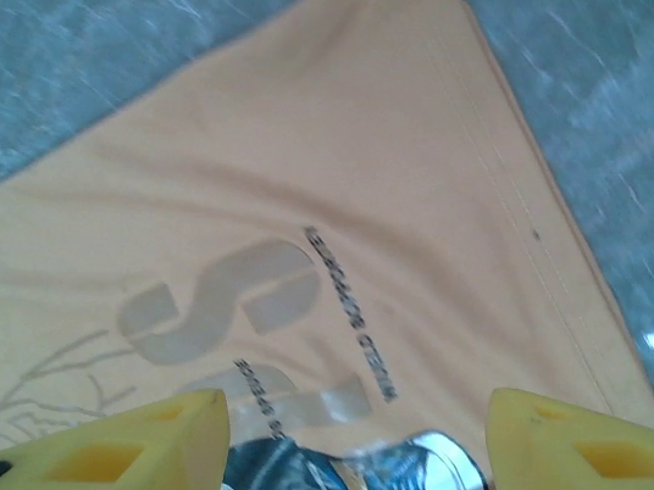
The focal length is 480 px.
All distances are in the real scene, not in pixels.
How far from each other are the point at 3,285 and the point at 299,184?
0.546 feet

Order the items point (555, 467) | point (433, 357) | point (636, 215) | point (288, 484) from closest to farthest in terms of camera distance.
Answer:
point (555, 467)
point (636, 215)
point (433, 357)
point (288, 484)

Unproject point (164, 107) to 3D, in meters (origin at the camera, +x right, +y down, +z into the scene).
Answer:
(-0.069, -0.058, 0.204)

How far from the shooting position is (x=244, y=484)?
0.24 meters

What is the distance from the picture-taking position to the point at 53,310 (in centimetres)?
24.4

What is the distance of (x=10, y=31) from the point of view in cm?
21.6

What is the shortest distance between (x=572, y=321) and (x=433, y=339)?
2.15 inches

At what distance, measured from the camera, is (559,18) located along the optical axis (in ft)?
0.52

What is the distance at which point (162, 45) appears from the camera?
0.20 metres

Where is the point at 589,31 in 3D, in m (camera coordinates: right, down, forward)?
(0.091, -0.074, 0.157)

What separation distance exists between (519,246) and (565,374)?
56 millimetres

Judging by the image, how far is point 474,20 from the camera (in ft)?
0.54

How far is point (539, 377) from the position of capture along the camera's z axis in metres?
0.19

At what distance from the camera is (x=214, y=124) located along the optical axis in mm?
200

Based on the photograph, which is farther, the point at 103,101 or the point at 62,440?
the point at 103,101

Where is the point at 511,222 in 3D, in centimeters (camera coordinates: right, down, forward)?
(7.1, -0.9, 17.8)

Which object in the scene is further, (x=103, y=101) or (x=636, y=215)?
(x=103, y=101)

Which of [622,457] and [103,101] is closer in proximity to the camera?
[622,457]

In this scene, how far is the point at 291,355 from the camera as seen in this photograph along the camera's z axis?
0.21m

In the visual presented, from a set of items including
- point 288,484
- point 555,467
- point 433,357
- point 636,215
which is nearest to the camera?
point 555,467

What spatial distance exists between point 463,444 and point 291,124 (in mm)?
153

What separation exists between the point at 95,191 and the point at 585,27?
0.695ft
